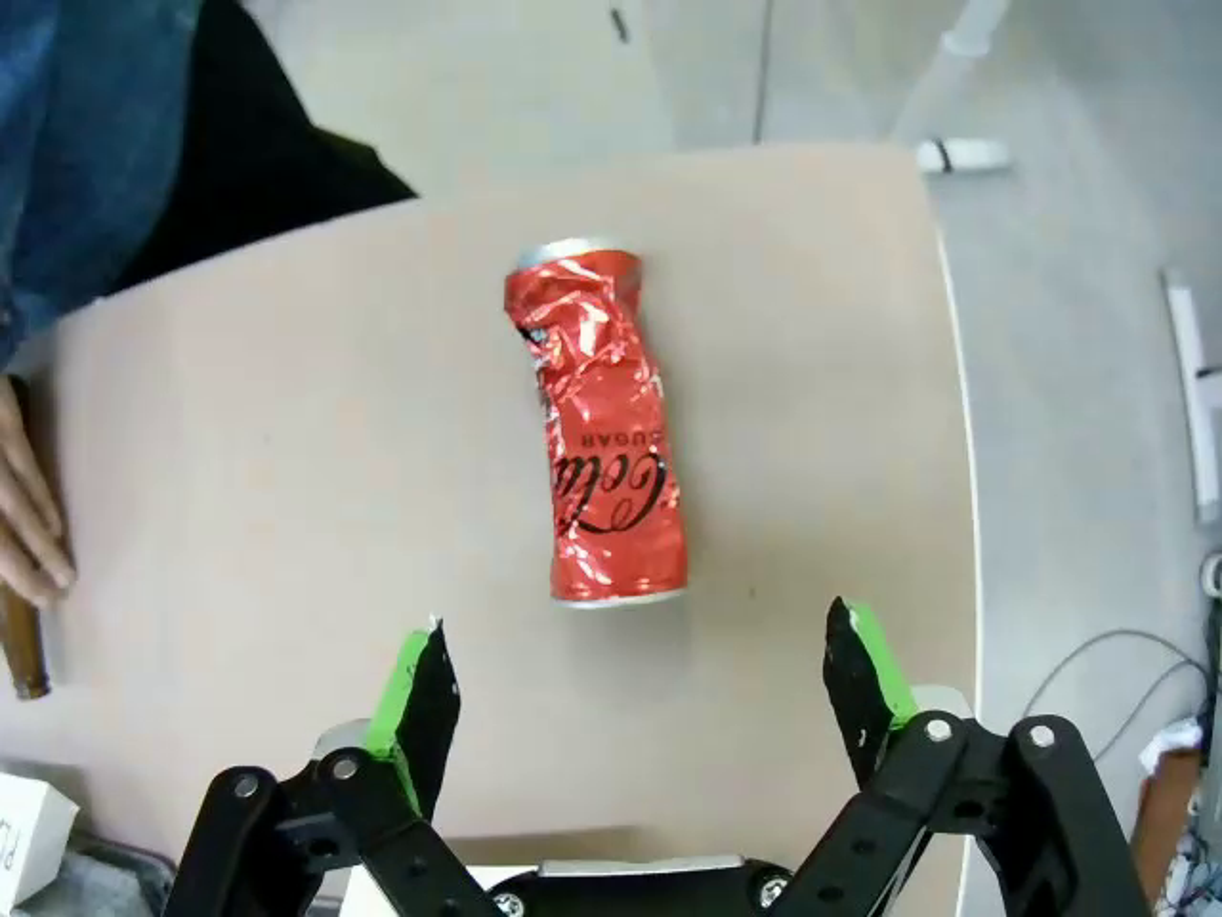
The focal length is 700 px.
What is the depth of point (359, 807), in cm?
9.0
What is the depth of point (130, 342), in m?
0.31
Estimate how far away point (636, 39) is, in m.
1.16
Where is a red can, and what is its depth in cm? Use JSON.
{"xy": [569, 291], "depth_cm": 23.1}
